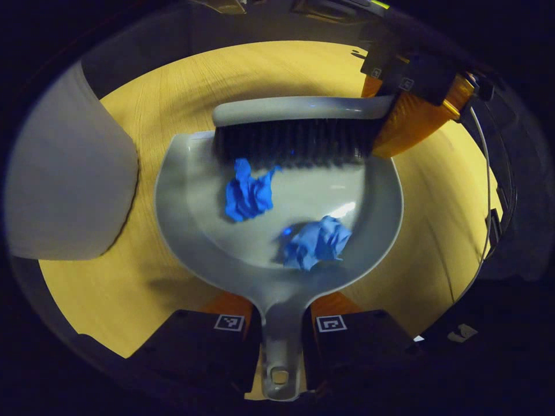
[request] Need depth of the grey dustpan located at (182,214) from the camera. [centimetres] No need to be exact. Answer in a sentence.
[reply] The distance between the lens and the grey dustpan located at (182,214) is 13 centimetres.
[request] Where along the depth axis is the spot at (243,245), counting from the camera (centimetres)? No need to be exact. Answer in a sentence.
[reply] Along the camera's viewing axis, the spot at (243,245) is 14 centimetres out.
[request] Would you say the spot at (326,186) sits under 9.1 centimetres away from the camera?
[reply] No
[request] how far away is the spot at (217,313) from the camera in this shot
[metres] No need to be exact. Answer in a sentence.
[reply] The distance between the lens and the spot at (217,313) is 0.08 metres.
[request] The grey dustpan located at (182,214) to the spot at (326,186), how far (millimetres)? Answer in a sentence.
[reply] In the real scene, the grey dustpan located at (182,214) and the spot at (326,186) are separated by 115 millimetres, point to point.
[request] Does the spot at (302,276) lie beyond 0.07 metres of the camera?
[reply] Yes
